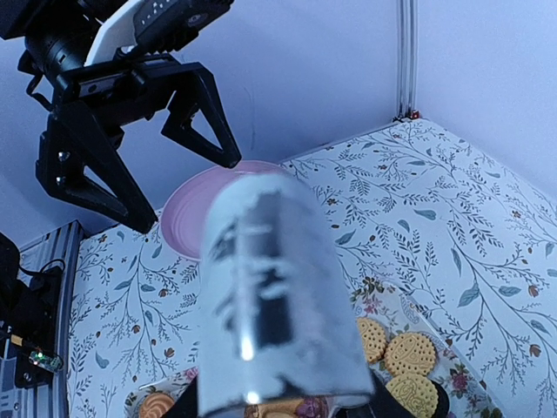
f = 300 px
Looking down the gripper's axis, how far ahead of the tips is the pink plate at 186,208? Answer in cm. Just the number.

32.7

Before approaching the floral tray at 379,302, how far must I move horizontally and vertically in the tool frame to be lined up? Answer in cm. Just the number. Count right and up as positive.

10.1, -11.8

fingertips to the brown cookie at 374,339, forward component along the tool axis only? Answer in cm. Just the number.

10.5

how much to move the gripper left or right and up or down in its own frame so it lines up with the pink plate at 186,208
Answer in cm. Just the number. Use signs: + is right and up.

-13.9, -9.7

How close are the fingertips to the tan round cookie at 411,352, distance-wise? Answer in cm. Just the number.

18.8

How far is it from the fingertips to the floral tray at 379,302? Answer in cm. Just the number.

21.5

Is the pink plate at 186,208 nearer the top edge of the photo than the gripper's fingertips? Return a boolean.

true

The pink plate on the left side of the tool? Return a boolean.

true

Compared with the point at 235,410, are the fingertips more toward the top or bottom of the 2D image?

top

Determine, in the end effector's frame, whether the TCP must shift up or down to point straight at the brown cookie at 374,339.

down

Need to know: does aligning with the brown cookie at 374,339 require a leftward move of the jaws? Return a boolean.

false

